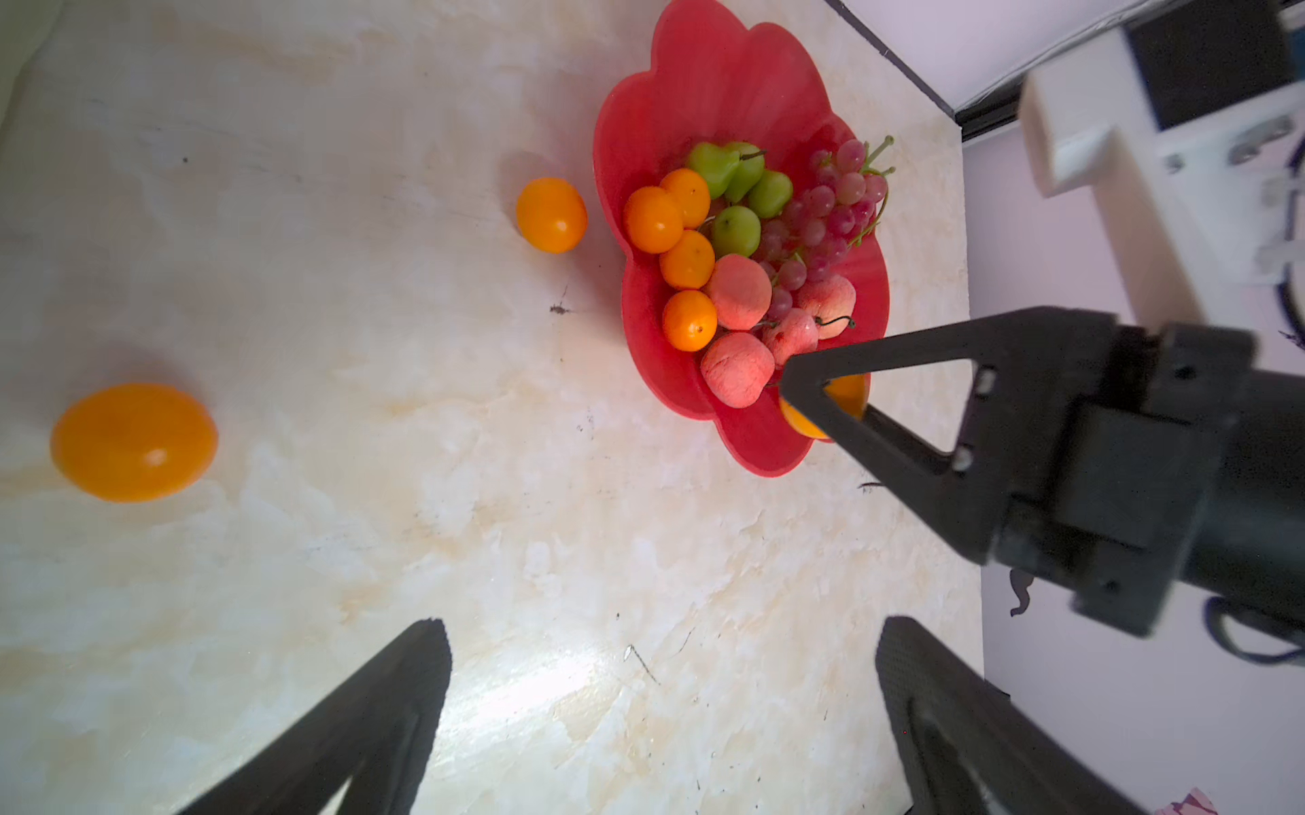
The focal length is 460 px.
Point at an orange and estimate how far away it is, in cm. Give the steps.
Location: (550, 210)
Edges: (516, 215), (586, 215)
Size in pixels = 586 - 516 = 70 px
True size: about 3.2 cm
Depth = focal length * true size / size in pixels = 460 * 3.2 / 70 = 21.0 cm
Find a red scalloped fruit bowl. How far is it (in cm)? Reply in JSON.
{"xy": [731, 83], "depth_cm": 28.0}
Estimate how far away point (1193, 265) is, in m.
0.112
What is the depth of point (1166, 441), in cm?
9.5
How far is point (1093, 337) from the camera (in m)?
0.107
